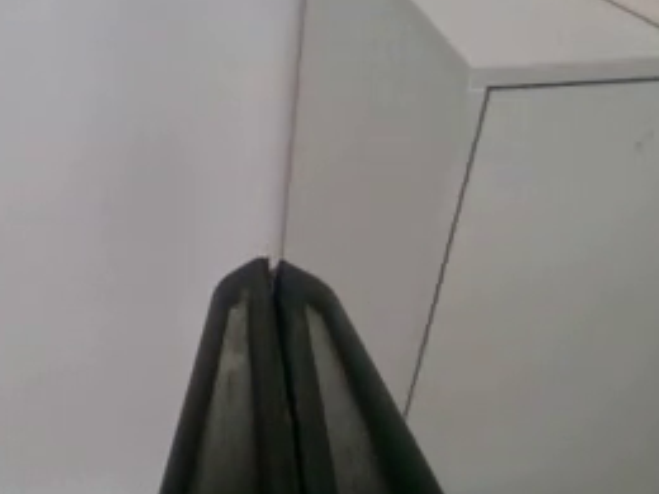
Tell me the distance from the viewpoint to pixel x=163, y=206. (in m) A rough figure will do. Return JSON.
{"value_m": 0.53}
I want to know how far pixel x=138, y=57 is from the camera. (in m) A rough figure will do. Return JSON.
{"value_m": 0.47}
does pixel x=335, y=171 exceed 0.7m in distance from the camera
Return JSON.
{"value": false}
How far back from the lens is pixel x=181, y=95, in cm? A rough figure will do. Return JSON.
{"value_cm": 49}
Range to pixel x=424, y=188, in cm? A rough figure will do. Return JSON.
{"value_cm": 31}
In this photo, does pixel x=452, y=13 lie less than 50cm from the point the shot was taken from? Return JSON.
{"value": true}
